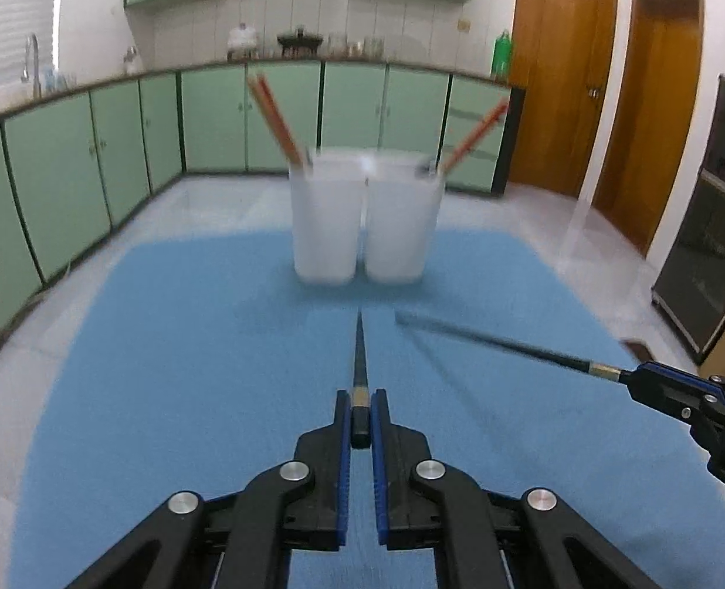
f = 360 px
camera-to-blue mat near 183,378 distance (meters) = 0.26
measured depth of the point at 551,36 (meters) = 1.83
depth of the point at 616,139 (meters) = 2.08
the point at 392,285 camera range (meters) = 0.38
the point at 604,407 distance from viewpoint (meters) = 0.26
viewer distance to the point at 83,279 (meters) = 1.14
